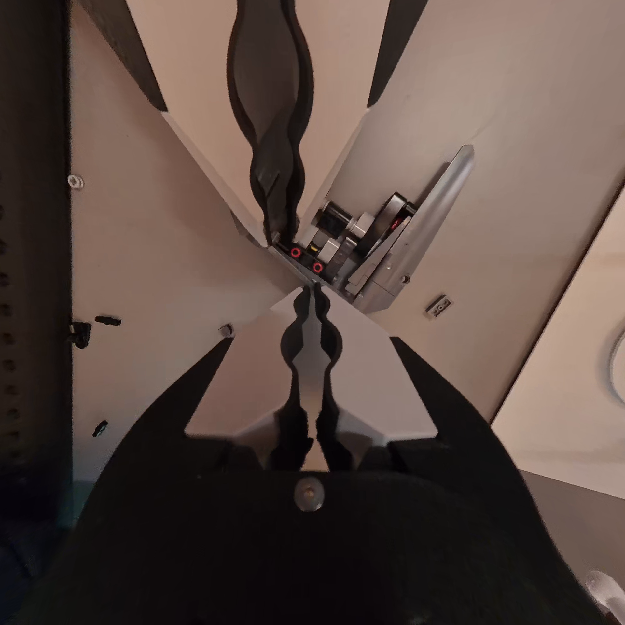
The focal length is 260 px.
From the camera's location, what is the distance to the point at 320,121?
85mm

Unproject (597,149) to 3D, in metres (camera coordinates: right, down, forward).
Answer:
(0.158, -0.091, 0.146)

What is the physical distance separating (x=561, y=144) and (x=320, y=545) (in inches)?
8.54

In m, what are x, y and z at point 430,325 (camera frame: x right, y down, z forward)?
(0.081, 0.009, 0.180)

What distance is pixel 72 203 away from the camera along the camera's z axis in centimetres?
17.6

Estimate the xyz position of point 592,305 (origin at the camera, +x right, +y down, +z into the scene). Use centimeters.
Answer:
(17.5, -0.4, 16.4)

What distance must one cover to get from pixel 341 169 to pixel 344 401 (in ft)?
0.464

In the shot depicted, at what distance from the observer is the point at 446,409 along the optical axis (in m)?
0.070

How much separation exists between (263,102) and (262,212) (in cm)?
9.4

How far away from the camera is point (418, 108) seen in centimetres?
14.8

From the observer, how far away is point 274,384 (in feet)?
0.251

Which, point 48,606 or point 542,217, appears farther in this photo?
point 542,217

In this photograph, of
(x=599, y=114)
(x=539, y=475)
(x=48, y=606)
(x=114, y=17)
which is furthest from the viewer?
(x=539, y=475)

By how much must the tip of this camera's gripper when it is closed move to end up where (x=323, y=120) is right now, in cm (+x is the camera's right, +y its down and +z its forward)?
(0.3, -4.7, -6.8)

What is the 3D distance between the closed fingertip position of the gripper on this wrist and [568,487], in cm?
25.5

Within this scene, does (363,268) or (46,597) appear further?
(363,268)

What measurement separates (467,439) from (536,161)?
171 millimetres

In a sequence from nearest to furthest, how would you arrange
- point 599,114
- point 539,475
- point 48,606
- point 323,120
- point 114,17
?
point 48,606, point 114,17, point 323,120, point 599,114, point 539,475

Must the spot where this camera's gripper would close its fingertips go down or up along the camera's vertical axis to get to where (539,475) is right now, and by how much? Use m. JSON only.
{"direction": "down", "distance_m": 0.142}

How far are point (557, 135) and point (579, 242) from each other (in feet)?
0.206

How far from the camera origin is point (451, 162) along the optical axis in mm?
141

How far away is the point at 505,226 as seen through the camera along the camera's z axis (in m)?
0.160

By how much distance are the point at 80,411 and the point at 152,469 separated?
0.236 meters

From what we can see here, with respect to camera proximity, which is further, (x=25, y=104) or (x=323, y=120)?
(x=25, y=104)

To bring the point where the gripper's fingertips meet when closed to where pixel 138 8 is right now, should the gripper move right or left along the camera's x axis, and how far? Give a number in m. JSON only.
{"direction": "left", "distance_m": 0.040}

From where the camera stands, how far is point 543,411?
18.6cm

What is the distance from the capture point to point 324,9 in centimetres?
6.5
